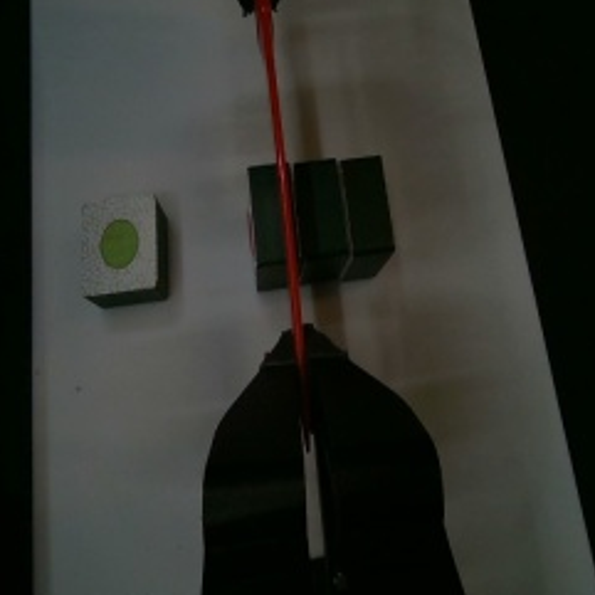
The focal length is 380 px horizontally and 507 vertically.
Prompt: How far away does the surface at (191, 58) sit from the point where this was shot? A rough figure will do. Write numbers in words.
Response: two hundred six millimetres

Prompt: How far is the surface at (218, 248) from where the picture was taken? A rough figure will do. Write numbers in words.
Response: one hundred ninety-two millimetres

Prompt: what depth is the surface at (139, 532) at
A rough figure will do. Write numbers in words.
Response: one hundred sixty-nine millimetres

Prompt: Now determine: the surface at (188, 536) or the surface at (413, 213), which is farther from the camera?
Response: the surface at (413, 213)

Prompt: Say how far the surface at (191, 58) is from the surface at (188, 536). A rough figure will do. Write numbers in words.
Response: one hundred eighty-four millimetres

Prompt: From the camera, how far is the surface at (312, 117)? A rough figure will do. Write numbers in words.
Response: two hundred five millimetres

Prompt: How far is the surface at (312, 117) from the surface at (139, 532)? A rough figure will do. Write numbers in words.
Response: one hundred seventy-five millimetres

